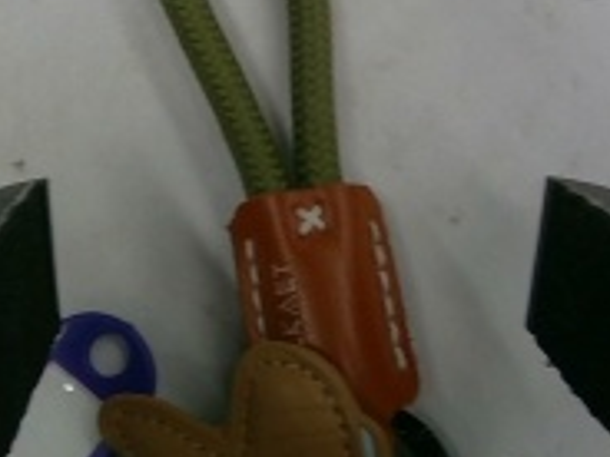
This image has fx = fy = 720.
Prompt: For this image, determine the depth of the spot at (4, 259).
A: 76 mm
B: 145 mm
C: 40 mm
D: 21 mm
Response: A

Prompt: what's the real distance the spot at (479, 382) to the spot at (24, 130)
A: 11 mm
B: 44 mm
C: 87 mm
D: 23 mm
Response: C

Prompt: From the camera, how far is the spot at (24, 130)?
A: 74 mm
B: 124 mm
Response: B

Prompt: Which is the more distant of the spot at (598, 206) and the spot at (64, 236)?
A: the spot at (598, 206)
B: the spot at (64, 236)
Response: B

Prompt: Tell me the distance between the camera and the spot at (177, 110).
A: 61 mm
B: 249 mm
C: 30 mm
D: 123 mm
Response: D

Prompt: Depth estimate for the spot at (240, 94), please.
A: 70 mm
B: 117 mm
Response: B

Prompt: distance between the spot at (177, 110) and the spot at (4, 259)?
A: 13 mm
B: 53 mm
C: 26 mm
Response: B

